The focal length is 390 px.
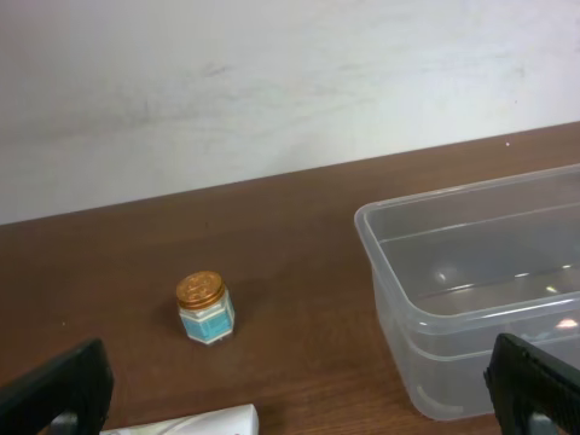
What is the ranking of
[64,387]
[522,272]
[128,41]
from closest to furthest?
[64,387], [522,272], [128,41]

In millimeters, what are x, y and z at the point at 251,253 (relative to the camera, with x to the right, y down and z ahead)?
(-43, 40, 446)

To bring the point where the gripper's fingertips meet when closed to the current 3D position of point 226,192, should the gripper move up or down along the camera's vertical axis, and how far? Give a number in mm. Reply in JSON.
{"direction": "up", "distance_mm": 71}

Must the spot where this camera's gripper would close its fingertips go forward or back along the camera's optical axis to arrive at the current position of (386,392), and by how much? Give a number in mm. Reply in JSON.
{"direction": "forward", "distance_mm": 175}

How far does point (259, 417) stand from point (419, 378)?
0.375 ft

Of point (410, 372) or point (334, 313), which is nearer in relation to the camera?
point (410, 372)

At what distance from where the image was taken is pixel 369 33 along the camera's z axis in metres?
0.54

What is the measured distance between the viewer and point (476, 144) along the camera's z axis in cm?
60.9

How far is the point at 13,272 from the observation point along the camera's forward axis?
49.2cm

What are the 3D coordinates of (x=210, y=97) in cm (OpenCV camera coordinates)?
(-11.2, -17.1, 56.2)

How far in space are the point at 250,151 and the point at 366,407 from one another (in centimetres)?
42.6

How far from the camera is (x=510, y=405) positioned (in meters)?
0.08

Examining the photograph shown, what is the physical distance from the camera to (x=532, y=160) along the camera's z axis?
53.5cm

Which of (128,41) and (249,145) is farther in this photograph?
(249,145)

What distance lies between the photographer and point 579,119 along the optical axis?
62.5cm

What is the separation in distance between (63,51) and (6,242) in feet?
0.91

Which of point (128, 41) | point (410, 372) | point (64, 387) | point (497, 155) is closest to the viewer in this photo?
point (64, 387)

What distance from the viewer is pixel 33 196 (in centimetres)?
60.6

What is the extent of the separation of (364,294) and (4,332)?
0.36 m

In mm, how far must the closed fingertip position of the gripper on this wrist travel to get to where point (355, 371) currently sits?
215

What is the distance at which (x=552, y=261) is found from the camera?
0.34 meters

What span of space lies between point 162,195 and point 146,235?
118 millimetres

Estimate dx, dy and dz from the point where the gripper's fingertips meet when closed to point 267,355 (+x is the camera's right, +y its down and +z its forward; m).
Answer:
(-0.020, 0.077, 0.220)

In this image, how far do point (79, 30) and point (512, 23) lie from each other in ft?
1.95

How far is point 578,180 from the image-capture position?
0.30 m

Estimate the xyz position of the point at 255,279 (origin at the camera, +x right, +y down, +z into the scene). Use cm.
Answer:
(-3.5, 6.4, 40.3)
